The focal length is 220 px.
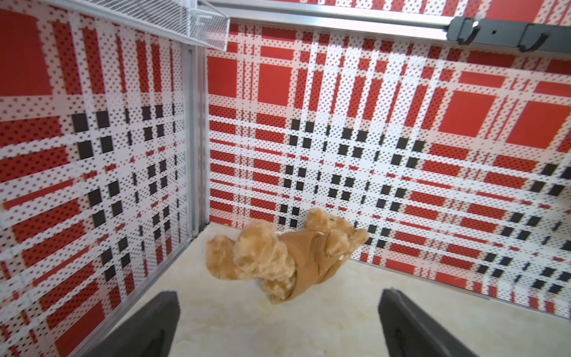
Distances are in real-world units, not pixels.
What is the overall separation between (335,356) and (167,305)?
33.9 cm

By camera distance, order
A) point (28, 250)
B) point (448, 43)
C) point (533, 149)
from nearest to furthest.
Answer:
point (28, 250)
point (448, 43)
point (533, 149)

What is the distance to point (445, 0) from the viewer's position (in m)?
0.355

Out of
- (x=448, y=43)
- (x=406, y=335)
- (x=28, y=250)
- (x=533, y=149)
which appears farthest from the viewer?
(x=533, y=149)

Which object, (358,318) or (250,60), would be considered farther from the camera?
(250,60)

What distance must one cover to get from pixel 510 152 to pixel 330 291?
42.5 cm

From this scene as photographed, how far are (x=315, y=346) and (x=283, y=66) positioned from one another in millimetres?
472

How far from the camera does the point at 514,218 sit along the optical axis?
0.478 m

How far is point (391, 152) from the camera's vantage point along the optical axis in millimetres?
474

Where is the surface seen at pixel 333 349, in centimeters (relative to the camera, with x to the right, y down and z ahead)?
(7.3, 24.6, 34.2)

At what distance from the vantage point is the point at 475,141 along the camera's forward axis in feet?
1.431

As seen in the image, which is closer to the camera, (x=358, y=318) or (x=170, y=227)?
(x=358, y=318)

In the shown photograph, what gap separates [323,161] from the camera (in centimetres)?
50.9

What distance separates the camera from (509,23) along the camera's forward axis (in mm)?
324

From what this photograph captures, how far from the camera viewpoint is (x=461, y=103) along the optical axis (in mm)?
419

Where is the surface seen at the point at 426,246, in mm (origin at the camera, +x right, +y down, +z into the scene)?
(336, 153, 541)

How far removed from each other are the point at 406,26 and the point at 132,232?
0.585m

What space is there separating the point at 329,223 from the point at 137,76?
1.386 ft

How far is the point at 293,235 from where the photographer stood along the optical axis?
39.9cm

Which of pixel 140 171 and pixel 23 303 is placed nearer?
pixel 23 303

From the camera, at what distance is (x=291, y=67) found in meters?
0.445

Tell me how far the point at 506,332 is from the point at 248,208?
1.869 ft

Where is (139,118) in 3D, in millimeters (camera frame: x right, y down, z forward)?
(-247, -94, 360)
